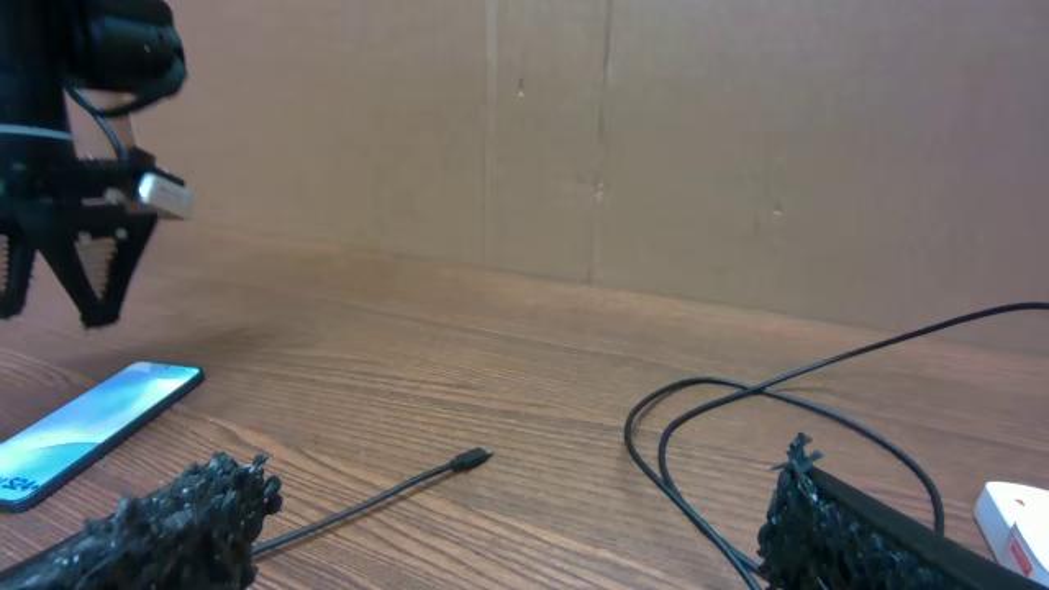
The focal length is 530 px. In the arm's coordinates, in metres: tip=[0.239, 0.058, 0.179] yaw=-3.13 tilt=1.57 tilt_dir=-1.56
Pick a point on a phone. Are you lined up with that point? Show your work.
Phone: pixel (45, 456)
Spot straight below the gripper: below the image
Error right in the image ≈ -0.326 m
Error up in the image ≈ 0.209 m
Image right, in the arm's axes = (cos(yaw), sin(yaw)) = (cos(-3.13), sin(-3.13)) = (-1.000, -0.012)
Image up, in the arm's axes = (-sin(yaw), cos(yaw)) = (0.012, -1.000)
Move = error right · image right + error up · image up = -0.326 · (-1.000, -0.012) + 0.209 · (0.012, -1.000) = (0.329, -0.205) m
Goal = tip + move = (0.239, 0.058) + (0.329, -0.205) = (0.568, -0.147) m
Length of the move = √(0.329² + (-0.205)²) = 0.388 m
Lined up (within 0.02 m)? 0.388 ≥ 0.02, so no
